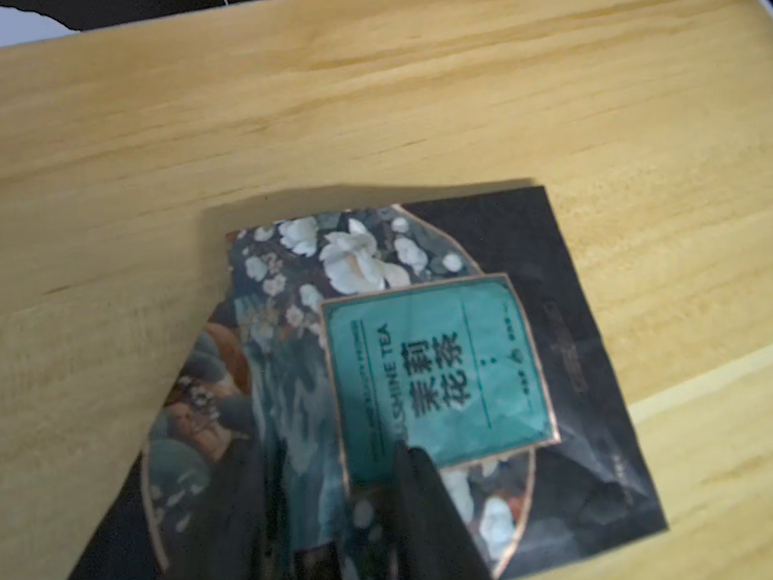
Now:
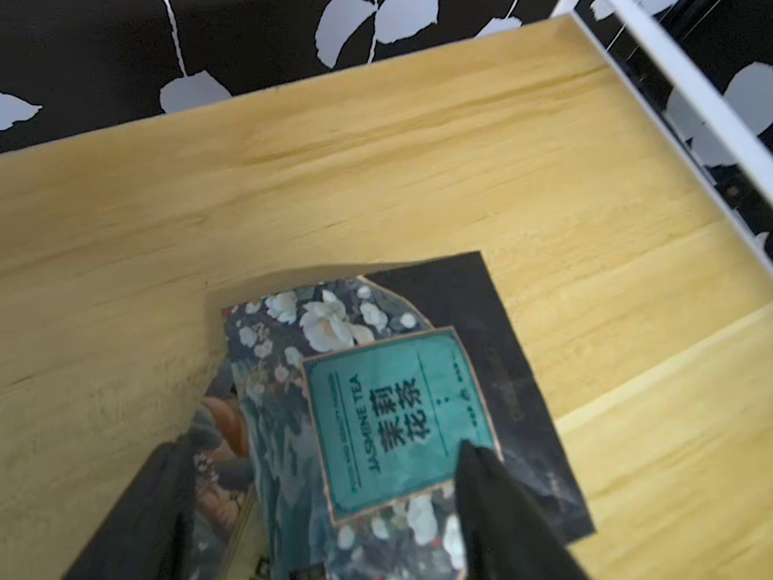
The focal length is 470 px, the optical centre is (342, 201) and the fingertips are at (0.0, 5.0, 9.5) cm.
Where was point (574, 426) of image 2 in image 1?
[697, 394]
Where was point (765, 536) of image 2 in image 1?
out of view
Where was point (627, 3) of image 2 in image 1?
out of view
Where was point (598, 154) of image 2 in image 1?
[730, 83]
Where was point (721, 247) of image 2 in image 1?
out of view
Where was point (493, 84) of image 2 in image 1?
out of view
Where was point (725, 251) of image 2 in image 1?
out of view
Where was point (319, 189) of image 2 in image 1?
[396, 102]
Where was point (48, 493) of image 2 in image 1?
[86, 416]
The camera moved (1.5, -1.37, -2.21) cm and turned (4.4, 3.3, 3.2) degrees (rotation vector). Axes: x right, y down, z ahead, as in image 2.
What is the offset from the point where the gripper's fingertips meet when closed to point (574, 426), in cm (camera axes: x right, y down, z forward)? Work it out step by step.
Match in image 1: (697, 394)
Lens distortion: small
Without the rotation = (697, 394) rotated by (-4.4, -3.3, -3.2) degrees = (678, 409)
Disparity in x = 678 - 574 = 104 px
Pixels from centre = 678 - 342 = 336 px
Depth = (focal length * move right - pixels from centre * move ahead) / disparity = (470 * 1.5 - 336 * (-2.21)) / 104 = (705 - (-742.56)) / 104 = 1447.56 / 104 = 13.9 cm
Right of the camera ~ 6.9 cm
Down from the camera ~ 6.2 cm
Offset = (right, down, depth) - fingertips = (6.9, 6.2, 13.9) - (0.0, 5.0, 9.5) = (6.9, 1.2, 4.4) cm
Between the fingers? no
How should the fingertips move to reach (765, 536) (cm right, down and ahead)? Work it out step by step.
Match in image 1: out of view, so can't triangulate
Depth by eye ~ 13.2 cm
Right of the camera ~ 11.9 cm
Down from the camera ~ 8.8 cm
Offset = (right, down, depth) - fingertips = (11.9, 8.8, 13.2) - (0.0, 5.0, 9.5) = (11.9, 3.8, 3.7) cm
Between the fingers? no
